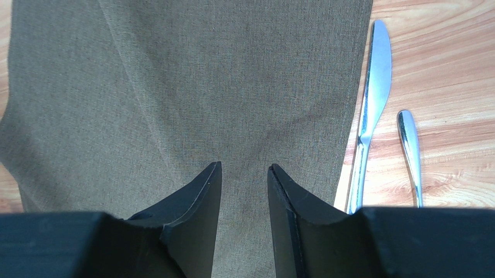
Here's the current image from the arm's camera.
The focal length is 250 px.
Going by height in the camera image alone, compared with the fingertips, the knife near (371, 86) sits higher.
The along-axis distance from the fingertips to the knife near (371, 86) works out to 11.0 cm.
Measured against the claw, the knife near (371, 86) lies right.
